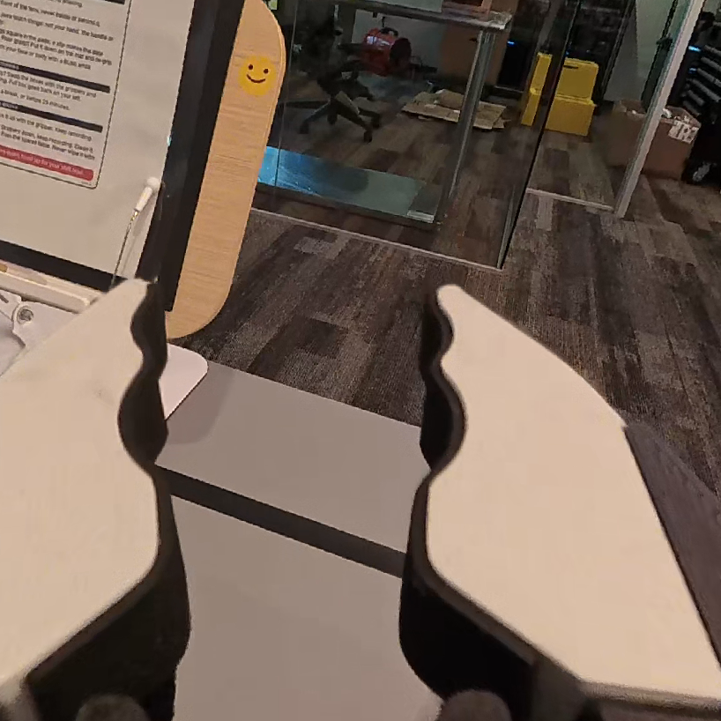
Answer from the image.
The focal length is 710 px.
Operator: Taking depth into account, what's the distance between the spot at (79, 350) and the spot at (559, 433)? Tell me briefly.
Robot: Close to 6.8 cm.
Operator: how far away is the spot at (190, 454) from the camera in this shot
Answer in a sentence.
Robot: The depth is 56.3 cm.
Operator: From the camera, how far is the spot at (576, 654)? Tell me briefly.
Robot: About 6.9 cm from the camera.
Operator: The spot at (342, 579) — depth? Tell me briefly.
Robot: 48.9 cm or so.
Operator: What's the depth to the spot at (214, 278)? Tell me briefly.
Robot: About 46.1 cm.
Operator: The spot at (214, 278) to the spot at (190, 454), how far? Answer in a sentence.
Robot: I'd say 16.9 cm.
